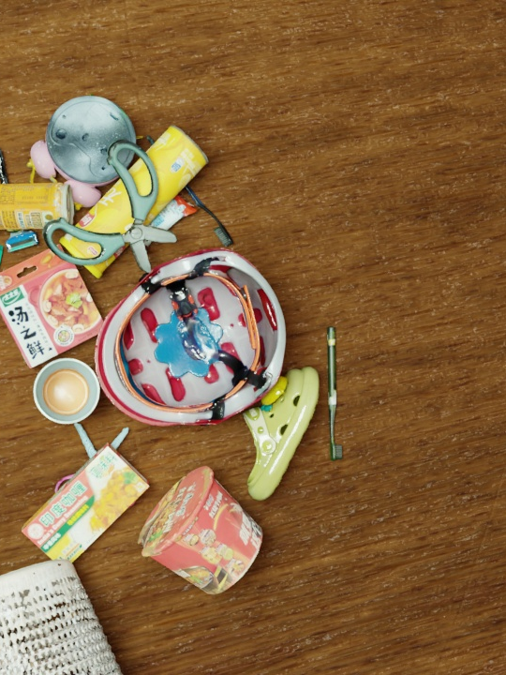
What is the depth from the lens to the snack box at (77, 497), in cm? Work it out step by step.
Edge pixels: (40, 549), (129, 463)
Actual size parallel to the image plane ≈ 16.0 cm
Size in pixels = √((129 − 40)² + (549 − 463)²) = 124 px
Focal length ≈ 860 px
Distance from the camera = focal length × actual size / size in pixels = 860 × 16.0 / 124 = 111.0 cm
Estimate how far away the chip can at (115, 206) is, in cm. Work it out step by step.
Edge pixels: (191, 138), (77, 257)
Actual size parallel to the image plane ≈ 21.5 cm
Size in pixels = √((191 − 77)² + (257 − 138)²) = 165 px
Distance from the camera = focal length × actual size / size in pixels = 860 × 21.5 / 165 = 112.1 cm
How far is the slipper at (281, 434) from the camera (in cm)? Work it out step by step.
Edge pixels: (314, 368), (251, 496)
Actual size parallel to the image plane ≈ 18.9 cm
Size in pixels = √((314 − 251)² + (496 − 368)²) = 143 px
Distance from the camera = focal length × actual size / size in pixels = 860 × 18.9 / 143 = 113.7 cm
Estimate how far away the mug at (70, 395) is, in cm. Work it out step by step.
Edge pixels: (33, 391), (100, 391)
Actual size parallel to the image plane ≈ 8.5 cm
Size in pixels = 100 − 33 = 67 px
Distance from the camera = focal length × actual size / size in pixels = 860 × 8.5 / 67 = 109.1 cm
